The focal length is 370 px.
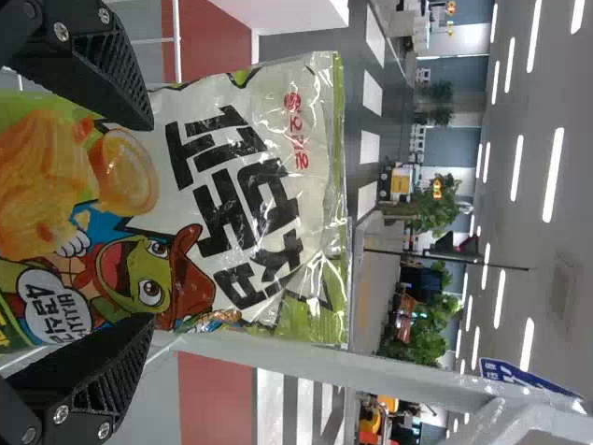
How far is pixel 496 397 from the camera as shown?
187 millimetres

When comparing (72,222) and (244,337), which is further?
(244,337)

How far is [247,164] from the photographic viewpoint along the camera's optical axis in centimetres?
18.9

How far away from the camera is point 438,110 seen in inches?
290.64

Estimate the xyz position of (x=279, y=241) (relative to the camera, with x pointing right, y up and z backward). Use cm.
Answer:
(-0.9, -1.0, -19.3)

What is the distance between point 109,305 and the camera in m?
0.193

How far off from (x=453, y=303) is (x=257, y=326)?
9.181m

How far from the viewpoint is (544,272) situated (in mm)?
4368

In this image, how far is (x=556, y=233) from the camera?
13.652ft

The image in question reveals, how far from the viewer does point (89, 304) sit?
19.3 centimetres

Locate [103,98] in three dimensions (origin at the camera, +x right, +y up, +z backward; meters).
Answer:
(-0.067, 0.043, -0.127)

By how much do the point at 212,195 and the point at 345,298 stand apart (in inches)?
3.73

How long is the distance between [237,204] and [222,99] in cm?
5.7

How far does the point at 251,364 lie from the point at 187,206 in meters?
0.116

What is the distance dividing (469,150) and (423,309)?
12.306ft

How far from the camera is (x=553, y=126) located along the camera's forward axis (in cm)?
442.4

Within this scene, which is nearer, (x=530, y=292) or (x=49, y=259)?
(x=49, y=259)

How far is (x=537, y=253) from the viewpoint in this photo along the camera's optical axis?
4642 mm

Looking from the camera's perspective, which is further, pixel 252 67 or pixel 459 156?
pixel 459 156

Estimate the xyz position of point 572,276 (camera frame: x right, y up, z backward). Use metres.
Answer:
(2.786, -0.543, -3.650)

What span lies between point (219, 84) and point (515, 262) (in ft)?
20.511

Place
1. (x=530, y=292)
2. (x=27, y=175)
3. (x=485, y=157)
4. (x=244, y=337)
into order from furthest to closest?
(x=485, y=157)
(x=530, y=292)
(x=244, y=337)
(x=27, y=175)

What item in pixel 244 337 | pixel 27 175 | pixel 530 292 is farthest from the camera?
pixel 530 292
